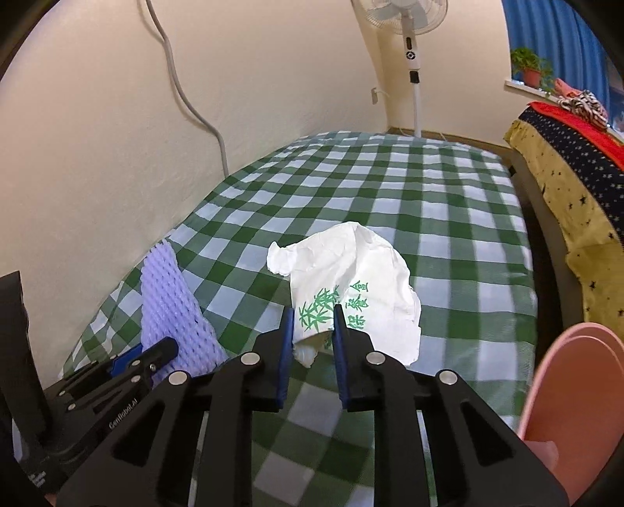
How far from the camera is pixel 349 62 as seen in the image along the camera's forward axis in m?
0.70

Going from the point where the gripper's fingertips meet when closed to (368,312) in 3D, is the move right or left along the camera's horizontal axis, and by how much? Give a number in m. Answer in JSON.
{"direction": "right", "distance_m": 0.028}

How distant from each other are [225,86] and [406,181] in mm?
354

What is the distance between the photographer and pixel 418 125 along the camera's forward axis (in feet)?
3.41

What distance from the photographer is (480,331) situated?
14.1cm

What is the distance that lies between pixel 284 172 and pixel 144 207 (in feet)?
0.78

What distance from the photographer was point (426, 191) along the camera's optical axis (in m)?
0.28

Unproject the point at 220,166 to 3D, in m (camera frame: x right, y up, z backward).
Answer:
(-0.165, 0.163, -0.392)

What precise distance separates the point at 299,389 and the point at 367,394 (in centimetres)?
10.4

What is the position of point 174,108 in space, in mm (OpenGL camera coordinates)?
(-211, 228, -272)

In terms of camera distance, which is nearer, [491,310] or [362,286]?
[362,286]

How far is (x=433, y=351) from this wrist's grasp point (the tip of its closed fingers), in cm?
9.3

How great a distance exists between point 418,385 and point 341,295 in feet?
0.21

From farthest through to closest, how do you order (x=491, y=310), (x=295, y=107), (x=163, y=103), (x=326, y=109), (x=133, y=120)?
(x=326, y=109)
(x=295, y=107)
(x=163, y=103)
(x=133, y=120)
(x=491, y=310)

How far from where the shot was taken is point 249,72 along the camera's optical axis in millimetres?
365

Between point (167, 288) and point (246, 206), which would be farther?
point (246, 206)

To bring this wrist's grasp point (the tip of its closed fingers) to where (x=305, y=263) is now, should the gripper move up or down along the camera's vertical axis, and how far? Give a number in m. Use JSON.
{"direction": "up", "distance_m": 0.032}

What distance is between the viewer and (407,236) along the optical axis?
232 millimetres

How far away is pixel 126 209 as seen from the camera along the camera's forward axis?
0.26 metres

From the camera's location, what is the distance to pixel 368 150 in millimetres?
418

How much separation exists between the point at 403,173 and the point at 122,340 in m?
0.43

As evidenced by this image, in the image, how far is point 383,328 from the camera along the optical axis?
116mm

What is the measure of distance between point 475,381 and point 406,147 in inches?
16.14

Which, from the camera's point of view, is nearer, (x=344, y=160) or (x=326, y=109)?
(x=344, y=160)

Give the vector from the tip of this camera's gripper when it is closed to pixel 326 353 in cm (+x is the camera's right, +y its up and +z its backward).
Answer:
(1.0, -3.6, -3.8)

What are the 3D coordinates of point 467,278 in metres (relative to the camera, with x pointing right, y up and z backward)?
(0.136, -0.019, -0.177)

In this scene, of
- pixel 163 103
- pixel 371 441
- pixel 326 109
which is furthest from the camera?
pixel 326 109
